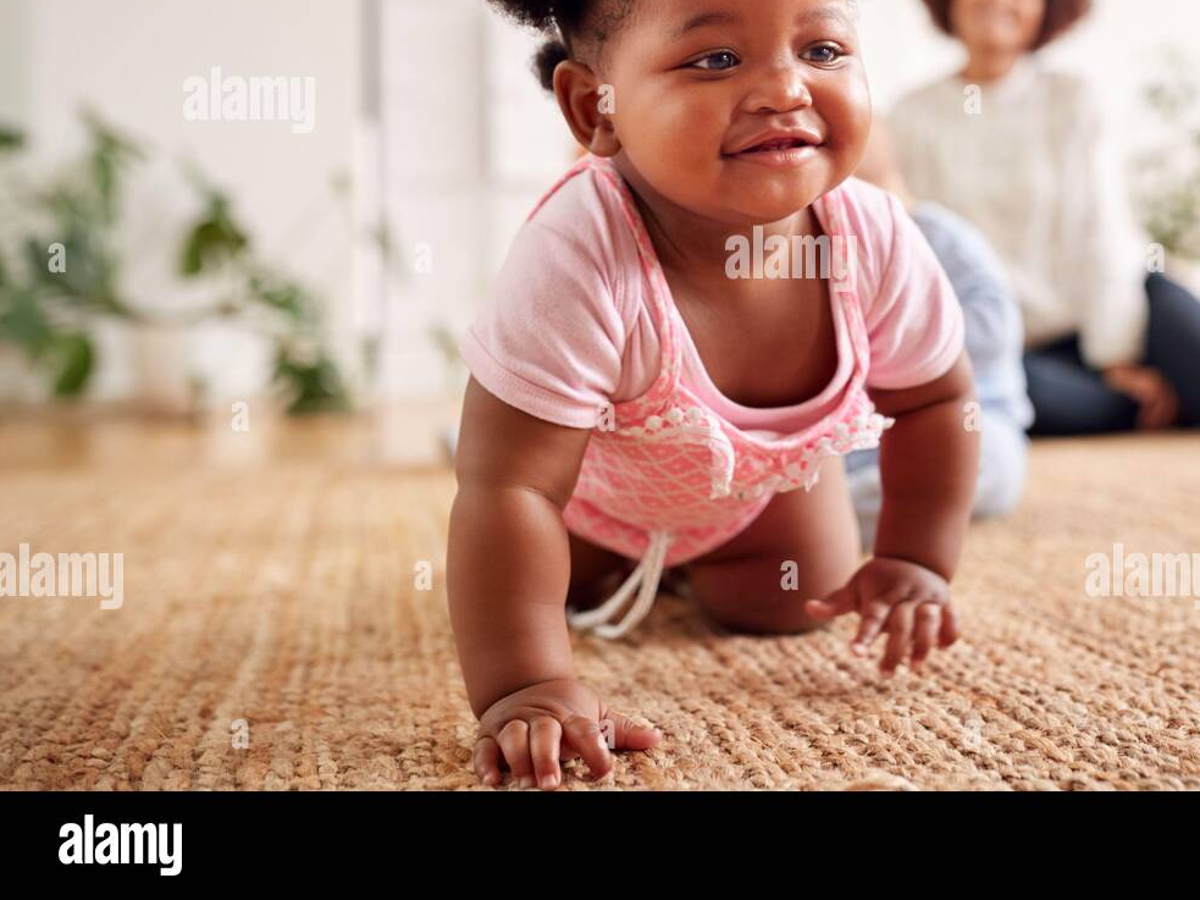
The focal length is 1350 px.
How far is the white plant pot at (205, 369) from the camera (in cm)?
325.4
